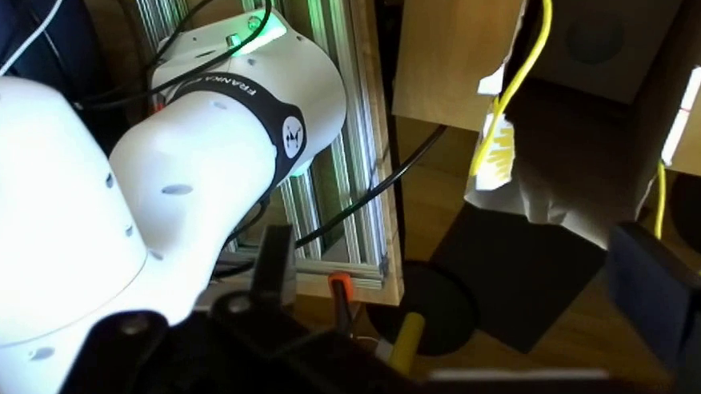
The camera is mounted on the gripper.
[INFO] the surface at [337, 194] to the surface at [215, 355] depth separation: 58.8 centimeters.
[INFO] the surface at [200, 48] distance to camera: 60.1 centimeters.
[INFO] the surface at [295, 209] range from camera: 71.6 centimeters.
